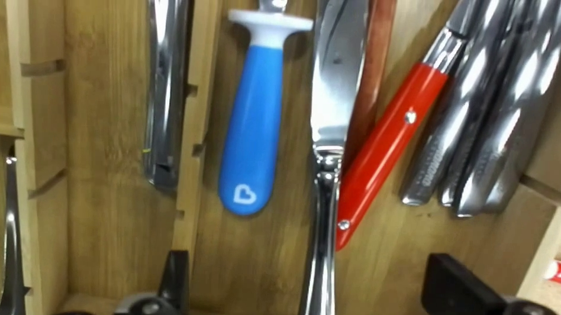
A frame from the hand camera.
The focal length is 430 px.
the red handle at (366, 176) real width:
1.5 cm
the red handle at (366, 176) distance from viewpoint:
18.1 cm
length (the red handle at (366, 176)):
6.9 cm
